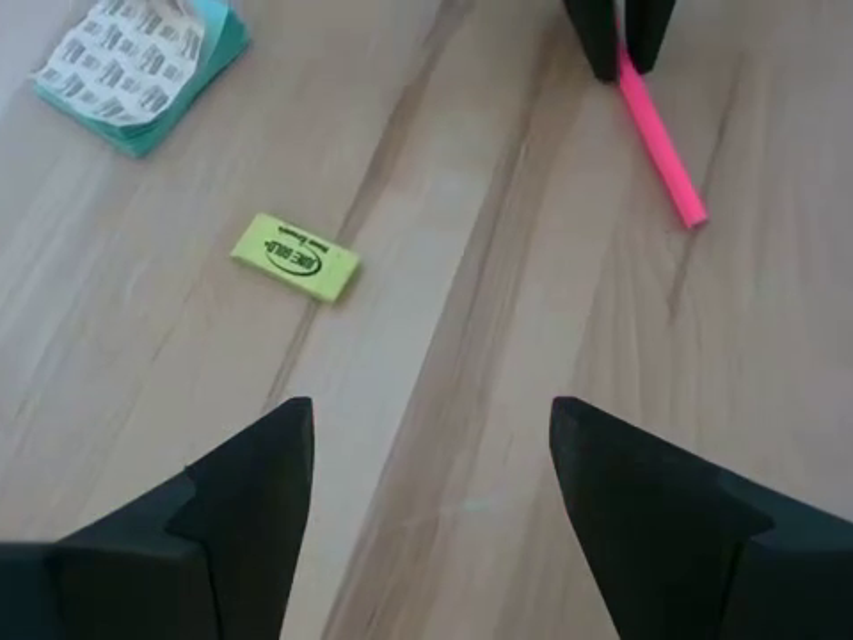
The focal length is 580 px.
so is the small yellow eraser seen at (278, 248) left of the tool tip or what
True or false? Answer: true
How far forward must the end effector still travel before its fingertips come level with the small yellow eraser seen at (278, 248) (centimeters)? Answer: 11.4
